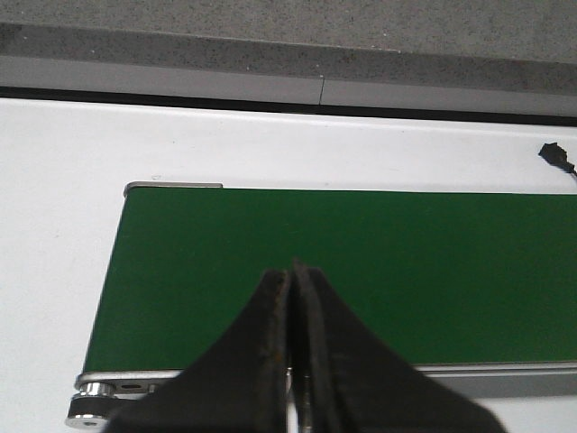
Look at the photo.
Operator: Estimate the distance between the camera and pixel 403,104.
Robot: 55.6 centimeters
Operator: Between pixel 111,308 and pixel 95,238, how far is it?
Robot: 13.2 centimeters
Operator: what depth is pixel 186,148 at
Robot: 49.5 centimeters
Operator: Would you say pixel 24,117 sits under 23 centimeters away from the camera?
Robot: no
Operator: From where the camera sits, does pixel 539,272 lie nearer than pixel 95,238?
Robot: yes
